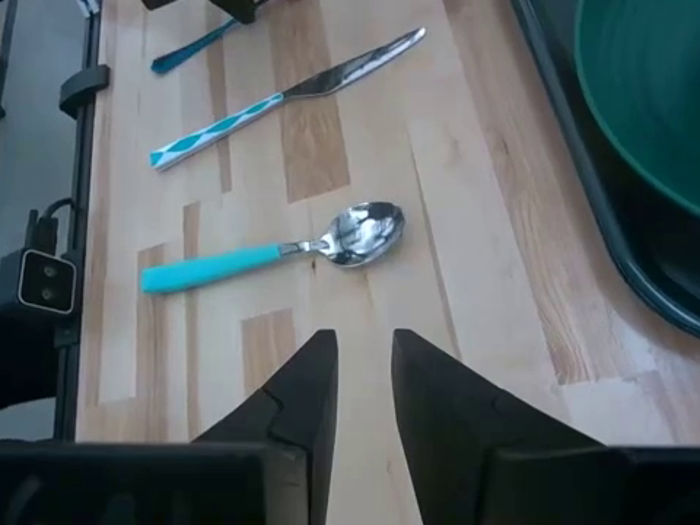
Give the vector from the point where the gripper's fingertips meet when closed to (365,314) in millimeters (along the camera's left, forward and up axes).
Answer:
(-6, 178, -12)

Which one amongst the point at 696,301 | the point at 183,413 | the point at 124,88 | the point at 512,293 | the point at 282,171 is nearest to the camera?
the point at 696,301

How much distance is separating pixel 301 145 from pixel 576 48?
0.584 ft

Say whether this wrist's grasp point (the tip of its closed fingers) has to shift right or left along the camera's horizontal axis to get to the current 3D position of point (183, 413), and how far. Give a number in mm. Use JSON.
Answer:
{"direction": "left", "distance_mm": 114}

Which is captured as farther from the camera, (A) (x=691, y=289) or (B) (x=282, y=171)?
(B) (x=282, y=171)

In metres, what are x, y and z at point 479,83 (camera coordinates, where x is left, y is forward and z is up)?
(-0.082, 0.310, 0.115)

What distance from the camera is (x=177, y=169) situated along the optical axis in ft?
1.22

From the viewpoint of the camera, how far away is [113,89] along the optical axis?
1.413 ft

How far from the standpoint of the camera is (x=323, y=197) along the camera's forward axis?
0.32 meters

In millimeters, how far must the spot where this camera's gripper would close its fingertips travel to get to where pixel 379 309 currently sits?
176

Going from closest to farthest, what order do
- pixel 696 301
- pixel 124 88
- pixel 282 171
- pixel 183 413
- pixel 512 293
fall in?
pixel 696 301 < pixel 512 293 < pixel 183 413 < pixel 282 171 < pixel 124 88

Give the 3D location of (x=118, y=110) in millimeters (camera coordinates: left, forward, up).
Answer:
(211, 419, 139)

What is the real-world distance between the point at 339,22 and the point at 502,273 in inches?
9.13

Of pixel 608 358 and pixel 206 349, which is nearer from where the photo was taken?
pixel 608 358

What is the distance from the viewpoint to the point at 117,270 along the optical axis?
0.36 meters

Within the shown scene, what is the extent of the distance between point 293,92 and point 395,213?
140mm

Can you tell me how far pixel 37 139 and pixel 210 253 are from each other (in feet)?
6.38

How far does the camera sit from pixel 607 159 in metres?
0.25

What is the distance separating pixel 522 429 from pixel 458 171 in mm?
249

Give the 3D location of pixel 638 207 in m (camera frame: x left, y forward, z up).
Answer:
(-0.143, 0.245, 0.027)

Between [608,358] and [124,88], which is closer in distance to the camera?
[608,358]

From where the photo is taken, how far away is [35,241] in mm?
346

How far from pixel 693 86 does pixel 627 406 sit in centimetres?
17.1

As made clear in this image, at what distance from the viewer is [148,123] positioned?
40.0 centimetres

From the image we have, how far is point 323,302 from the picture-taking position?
11.74 inches

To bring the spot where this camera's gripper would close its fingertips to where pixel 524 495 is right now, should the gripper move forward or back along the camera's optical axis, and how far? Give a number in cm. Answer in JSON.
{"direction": "back", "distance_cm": 5.7}

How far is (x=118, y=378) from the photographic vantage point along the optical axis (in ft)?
1.08
